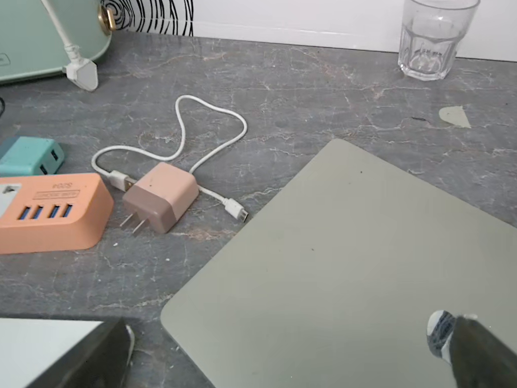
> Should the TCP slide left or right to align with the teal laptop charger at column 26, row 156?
Left
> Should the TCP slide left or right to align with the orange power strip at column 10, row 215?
Left
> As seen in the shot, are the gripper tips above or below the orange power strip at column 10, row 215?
Below
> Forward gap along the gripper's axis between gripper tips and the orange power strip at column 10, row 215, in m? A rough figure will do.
~0.14 metres
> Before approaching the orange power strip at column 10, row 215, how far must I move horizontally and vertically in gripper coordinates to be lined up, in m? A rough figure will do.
Left 0.21 metres; down 0.07 metres
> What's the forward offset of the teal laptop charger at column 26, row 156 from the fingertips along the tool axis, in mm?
~201 millimetres
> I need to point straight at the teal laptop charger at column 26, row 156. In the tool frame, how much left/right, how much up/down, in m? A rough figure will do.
Left 0.24 metres; down 0.06 metres
